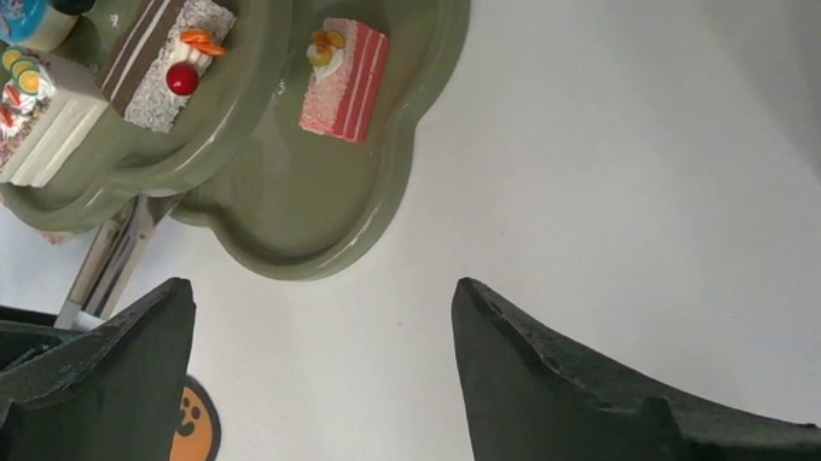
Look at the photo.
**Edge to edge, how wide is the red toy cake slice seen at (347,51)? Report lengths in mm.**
Around 39 mm.

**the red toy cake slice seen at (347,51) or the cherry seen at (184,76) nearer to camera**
The cherry.

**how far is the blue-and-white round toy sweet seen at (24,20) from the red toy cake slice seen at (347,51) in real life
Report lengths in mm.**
Around 169 mm.

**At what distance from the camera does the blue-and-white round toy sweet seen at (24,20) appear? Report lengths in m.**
Around 0.31 m.

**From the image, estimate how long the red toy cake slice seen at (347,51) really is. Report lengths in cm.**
Around 6 cm.

